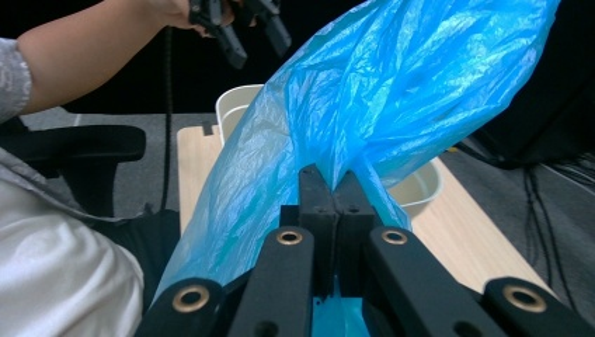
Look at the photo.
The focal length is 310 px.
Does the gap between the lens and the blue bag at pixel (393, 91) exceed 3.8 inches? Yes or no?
Yes
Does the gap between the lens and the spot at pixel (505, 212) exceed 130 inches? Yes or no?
No
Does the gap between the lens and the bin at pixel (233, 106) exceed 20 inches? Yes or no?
No
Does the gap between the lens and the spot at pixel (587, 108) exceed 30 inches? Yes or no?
Yes
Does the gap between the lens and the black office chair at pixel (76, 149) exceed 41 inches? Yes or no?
No
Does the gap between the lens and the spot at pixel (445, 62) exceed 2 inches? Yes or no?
Yes
